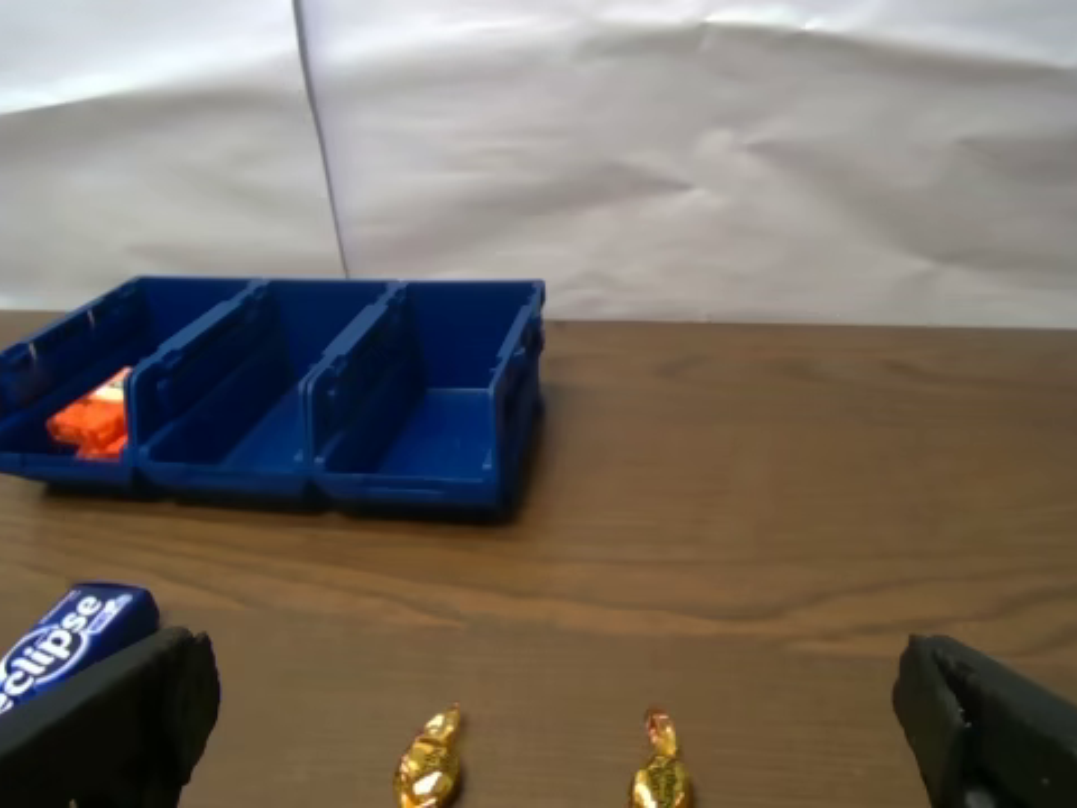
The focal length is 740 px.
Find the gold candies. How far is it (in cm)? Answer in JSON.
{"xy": [436, 766], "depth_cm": 26.4}
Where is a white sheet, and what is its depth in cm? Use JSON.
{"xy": [793, 158], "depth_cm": 51.7}
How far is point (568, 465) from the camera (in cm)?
44.4
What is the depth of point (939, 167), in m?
0.521
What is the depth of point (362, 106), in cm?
53.8
